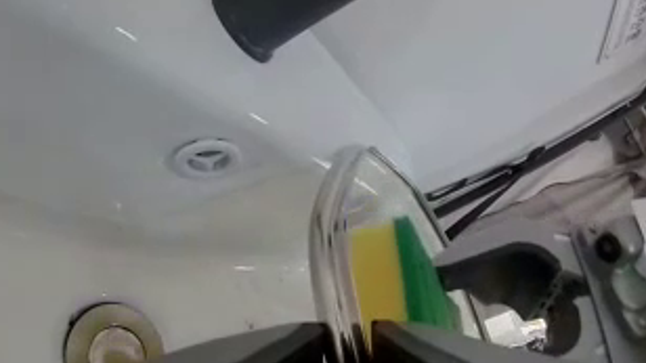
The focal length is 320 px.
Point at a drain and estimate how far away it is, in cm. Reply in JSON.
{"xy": [202, 160], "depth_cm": 13.4}
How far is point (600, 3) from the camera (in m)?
0.317
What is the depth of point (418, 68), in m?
0.336
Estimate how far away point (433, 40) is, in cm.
31.0
